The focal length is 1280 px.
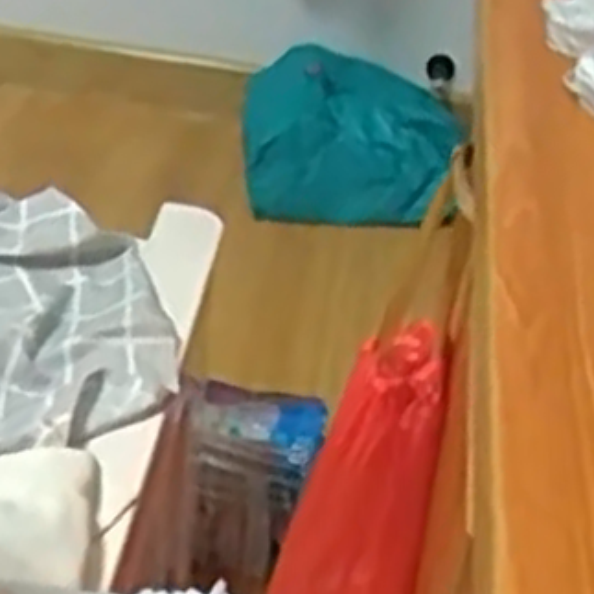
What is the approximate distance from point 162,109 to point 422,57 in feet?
1.356

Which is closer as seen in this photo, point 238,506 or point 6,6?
point 238,506

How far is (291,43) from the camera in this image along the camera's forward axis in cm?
191.0

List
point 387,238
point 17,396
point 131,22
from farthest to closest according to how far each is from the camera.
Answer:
point 131,22
point 387,238
point 17,396

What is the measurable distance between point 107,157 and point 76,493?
137.7cm

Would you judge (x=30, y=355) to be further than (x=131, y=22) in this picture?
No

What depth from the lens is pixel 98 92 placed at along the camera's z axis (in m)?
2.022

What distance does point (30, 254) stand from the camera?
919 millimetres

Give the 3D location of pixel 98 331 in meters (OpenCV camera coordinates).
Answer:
(-0.132, 0.023, 0.843)

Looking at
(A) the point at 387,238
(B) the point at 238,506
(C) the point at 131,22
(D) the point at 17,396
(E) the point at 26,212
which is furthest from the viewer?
(C) the point at 131,22

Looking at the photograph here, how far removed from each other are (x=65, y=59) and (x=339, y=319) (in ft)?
2.231

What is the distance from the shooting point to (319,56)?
184.5 centimetres

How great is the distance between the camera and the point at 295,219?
5.820 feet

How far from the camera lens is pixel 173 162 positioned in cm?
200.3

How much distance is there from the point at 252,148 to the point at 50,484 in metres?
1.127

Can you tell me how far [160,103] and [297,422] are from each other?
0.858 meters

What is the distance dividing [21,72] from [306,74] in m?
0.502

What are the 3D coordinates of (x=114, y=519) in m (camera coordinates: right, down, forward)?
(-0.102, 0.125, 0.713)

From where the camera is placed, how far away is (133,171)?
201.3 centimetres

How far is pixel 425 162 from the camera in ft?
5.878

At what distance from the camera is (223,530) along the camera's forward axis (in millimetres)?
1181

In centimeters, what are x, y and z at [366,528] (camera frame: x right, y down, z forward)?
(3.7, 12.4, 68.7)

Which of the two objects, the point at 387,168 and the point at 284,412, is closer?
the point at 284,412
